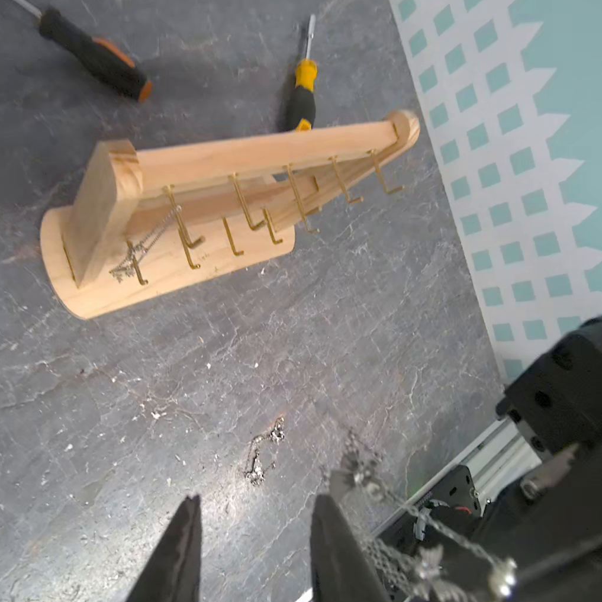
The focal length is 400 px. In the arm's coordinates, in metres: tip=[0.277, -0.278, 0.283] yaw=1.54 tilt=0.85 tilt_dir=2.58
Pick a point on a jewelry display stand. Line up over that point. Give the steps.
Jewelry display stand: at (210, 163)
Spot straight below the gripper: (90, 438)
Error right in the image ≈ 0.019 m
Error up in the image ≈ 0.139 m
Image right, in the arm's axes = (cos(yaw), sin(yaw)) = (cos(1.54), sin(1.54)) = (0.031, 1.000)
Image up, in the arm's axes = (-sin(yaw), cos(yaw)) = (-1.000, 0.031)
Move = error right × image right + error up × image up = 0.019 × (0.031, 1.000) + 0.139 × (-1.000, 0.031) = (-0.138, 0.023) m
New position = tip + move = (0.277, -0.278) + (-0.138, 0.023) = (0.139, -0.255) m
Length of the move = √((-0.138)² + 0.023²) = 0.140 m
Already lined up (within 0.02 m)? 0.140 ≥ 0.02, so no
